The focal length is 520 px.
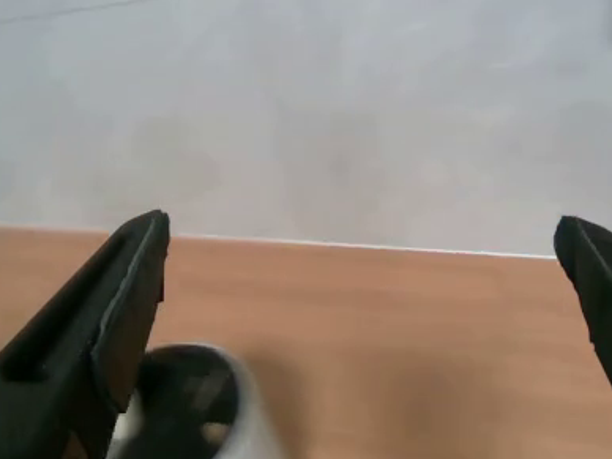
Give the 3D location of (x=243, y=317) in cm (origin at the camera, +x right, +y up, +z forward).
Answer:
(-9.2, -13.0, 77.3)

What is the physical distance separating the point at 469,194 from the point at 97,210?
686 millimetres

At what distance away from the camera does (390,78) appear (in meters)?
0.668

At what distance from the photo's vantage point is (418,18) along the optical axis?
0.618 m

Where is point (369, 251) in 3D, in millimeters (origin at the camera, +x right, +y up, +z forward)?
(103, -35, 835)

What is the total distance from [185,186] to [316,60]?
1.086 ft

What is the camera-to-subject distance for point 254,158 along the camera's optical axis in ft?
2.650

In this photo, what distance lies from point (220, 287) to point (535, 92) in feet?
1.747

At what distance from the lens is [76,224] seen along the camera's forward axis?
1.051m

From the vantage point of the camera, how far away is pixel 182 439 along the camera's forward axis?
0.366m

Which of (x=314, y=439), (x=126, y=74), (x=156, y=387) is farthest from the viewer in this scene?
(x=126, y=74)

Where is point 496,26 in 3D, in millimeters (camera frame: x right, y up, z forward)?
(218, 234, 593)

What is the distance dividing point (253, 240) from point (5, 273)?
0.514 metres

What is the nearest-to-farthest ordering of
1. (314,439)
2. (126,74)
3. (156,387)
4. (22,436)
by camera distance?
(22,436), (156,387), (314,439), (126,74)

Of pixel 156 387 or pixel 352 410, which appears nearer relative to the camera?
pixel 156 387

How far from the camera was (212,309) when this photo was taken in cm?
79.3

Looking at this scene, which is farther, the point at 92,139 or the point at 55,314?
the point at 92,139

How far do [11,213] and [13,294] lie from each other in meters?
0.224

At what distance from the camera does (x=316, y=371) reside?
0.661 meters

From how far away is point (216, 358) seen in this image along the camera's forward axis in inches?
16.19

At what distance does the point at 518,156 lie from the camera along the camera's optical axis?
2.182 feet

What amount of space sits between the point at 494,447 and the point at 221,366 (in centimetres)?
31.3
